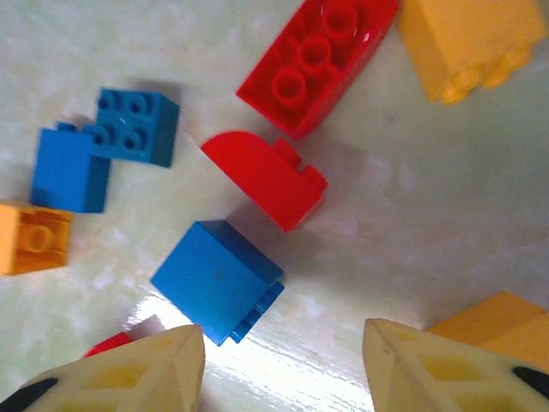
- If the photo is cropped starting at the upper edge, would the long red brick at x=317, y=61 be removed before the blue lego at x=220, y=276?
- yes
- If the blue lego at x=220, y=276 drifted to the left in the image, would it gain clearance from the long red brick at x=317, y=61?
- yes
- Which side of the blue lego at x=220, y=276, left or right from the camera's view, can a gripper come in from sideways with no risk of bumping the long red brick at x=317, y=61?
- left
